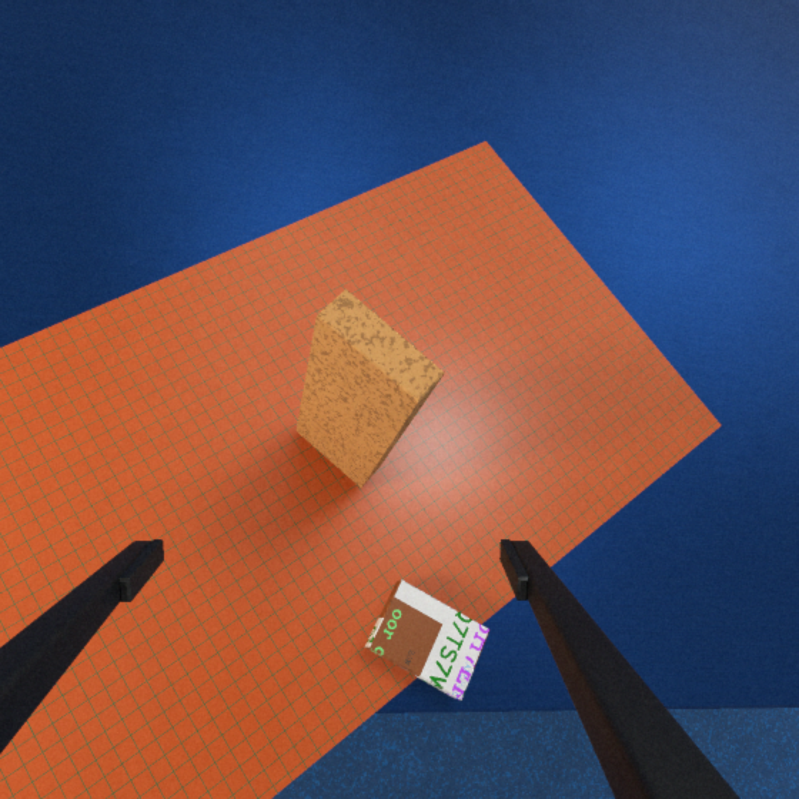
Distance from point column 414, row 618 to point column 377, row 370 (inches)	7
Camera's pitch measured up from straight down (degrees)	25
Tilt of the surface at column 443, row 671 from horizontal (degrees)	0
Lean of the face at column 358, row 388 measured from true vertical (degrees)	0
